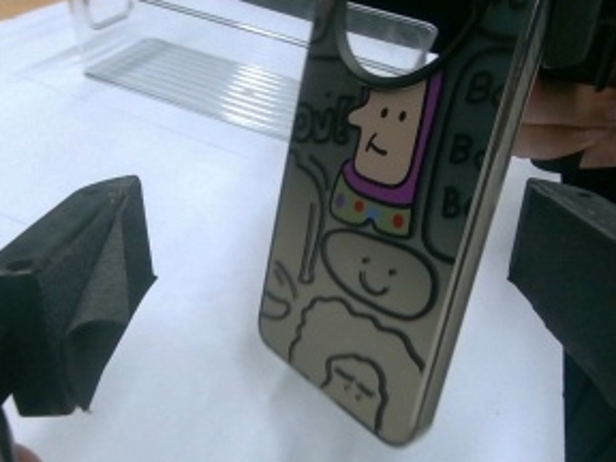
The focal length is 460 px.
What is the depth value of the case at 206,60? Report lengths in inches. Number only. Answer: 13.6
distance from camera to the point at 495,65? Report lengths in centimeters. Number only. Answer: 12.6
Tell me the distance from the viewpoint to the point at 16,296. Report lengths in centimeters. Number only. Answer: 6.7
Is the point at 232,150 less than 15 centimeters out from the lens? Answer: no
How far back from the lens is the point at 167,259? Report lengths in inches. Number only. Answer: 9.4
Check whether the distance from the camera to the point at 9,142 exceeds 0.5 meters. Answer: no
